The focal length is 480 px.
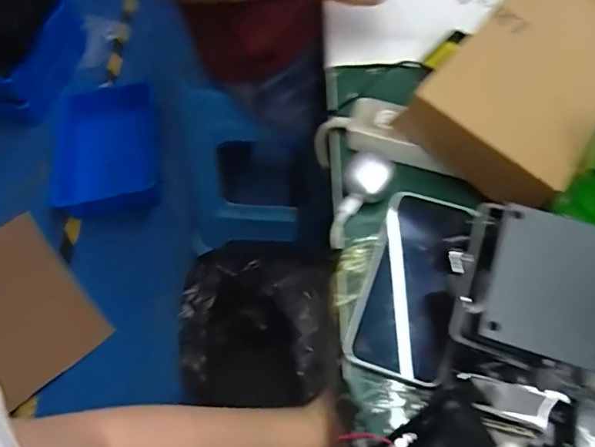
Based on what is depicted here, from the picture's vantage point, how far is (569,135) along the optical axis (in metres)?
0.410

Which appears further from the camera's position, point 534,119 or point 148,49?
point 148,49

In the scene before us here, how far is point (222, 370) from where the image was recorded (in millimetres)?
648

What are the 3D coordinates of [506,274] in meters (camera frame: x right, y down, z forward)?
(0.121, 0.030, 0.272)

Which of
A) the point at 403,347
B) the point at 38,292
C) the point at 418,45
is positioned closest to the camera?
the point at 403,347

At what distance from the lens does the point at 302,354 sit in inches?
24.14

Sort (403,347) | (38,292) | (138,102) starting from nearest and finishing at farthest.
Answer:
(403,347), (38,292), (138,102)

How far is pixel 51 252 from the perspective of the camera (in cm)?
121.7

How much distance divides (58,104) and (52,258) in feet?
1.514

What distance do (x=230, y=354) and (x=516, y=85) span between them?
0.488 metres

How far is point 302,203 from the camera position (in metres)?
1.005

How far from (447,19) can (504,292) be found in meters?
0.352

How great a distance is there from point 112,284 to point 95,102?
53.7cm

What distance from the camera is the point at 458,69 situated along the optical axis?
399 mm

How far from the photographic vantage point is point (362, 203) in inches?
17.14

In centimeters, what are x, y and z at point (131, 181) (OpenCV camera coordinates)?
(-42.1, -10.7, 125.3)

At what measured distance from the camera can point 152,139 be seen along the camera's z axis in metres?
1.221

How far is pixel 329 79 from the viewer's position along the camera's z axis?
0.515 meters

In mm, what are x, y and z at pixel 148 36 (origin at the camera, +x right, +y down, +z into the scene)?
(-435, -548, 1441)

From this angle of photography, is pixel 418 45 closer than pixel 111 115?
Yes

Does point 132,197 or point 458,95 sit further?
point 132,197

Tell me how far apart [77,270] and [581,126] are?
1.167m

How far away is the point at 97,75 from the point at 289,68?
103.0cm
